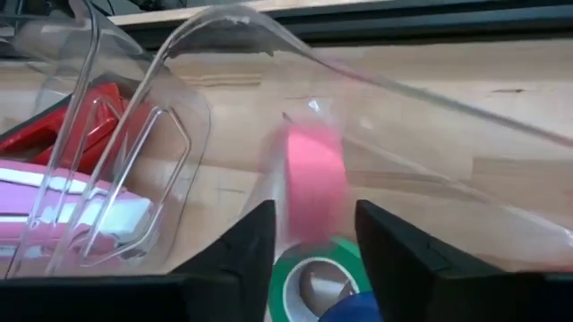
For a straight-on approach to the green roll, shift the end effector 14 mm to the right and 44 mm down.
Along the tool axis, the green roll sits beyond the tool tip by 30 mm.
